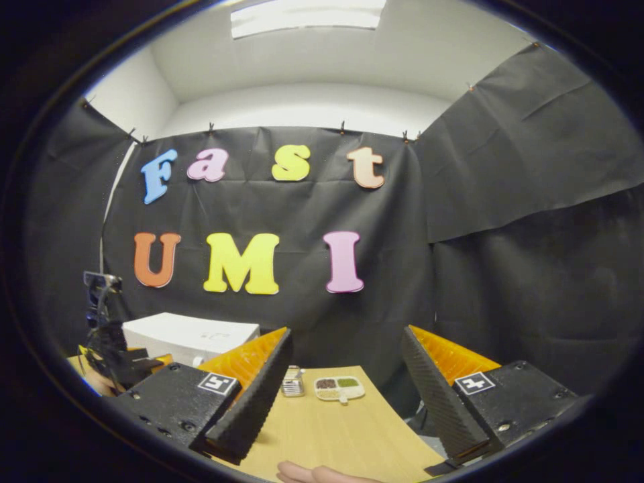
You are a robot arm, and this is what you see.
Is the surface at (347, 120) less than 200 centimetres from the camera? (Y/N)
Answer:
Y
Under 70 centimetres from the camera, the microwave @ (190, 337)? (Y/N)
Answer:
Y
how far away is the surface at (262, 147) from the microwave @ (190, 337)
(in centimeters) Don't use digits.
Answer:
One hundred ten centimetres
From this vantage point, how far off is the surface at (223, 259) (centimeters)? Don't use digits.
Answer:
Ninety-one centimetres
